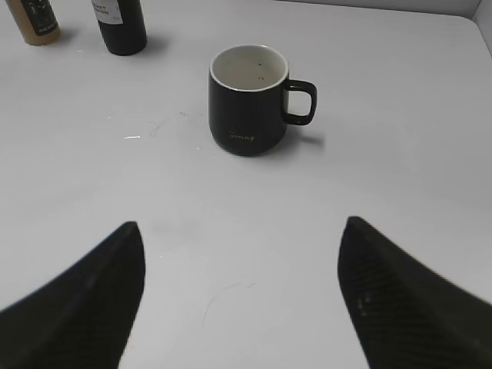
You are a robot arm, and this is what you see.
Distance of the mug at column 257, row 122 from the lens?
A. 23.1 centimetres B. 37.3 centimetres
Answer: B. 37.3 centimetres
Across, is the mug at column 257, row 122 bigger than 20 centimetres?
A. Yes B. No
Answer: B. No
